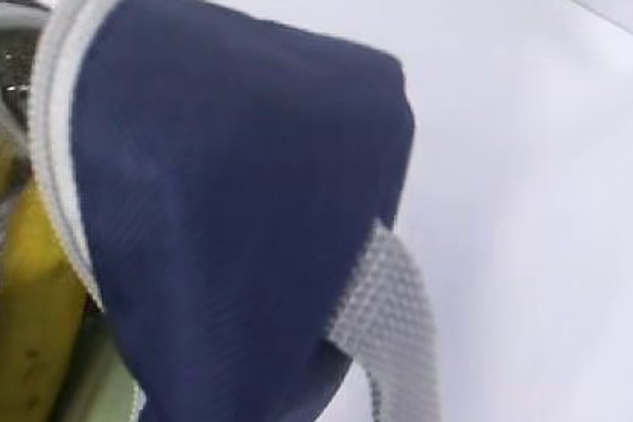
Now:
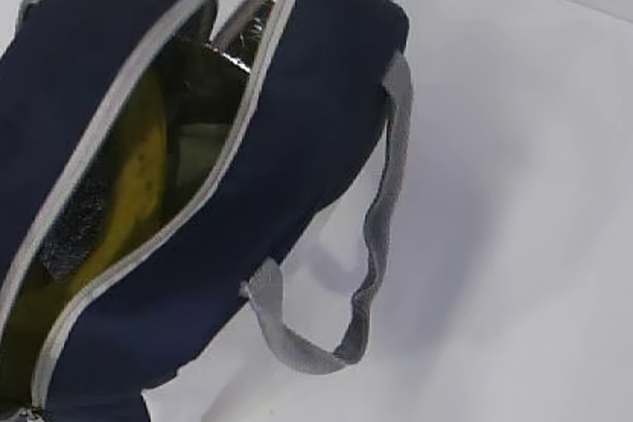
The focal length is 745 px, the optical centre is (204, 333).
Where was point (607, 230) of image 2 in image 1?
out of view
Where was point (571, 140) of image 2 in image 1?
out of view
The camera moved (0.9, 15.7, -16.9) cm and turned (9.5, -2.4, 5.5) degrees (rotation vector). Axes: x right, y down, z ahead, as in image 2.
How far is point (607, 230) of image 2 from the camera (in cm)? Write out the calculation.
Same point in image 1: out of view, so can't triangulate
Depth by eye ≈ 50.8 cm
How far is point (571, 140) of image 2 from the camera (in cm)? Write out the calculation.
Same point in image 1: out of view, so can't triangulate
Depth by eye ≈ 52.8 cm
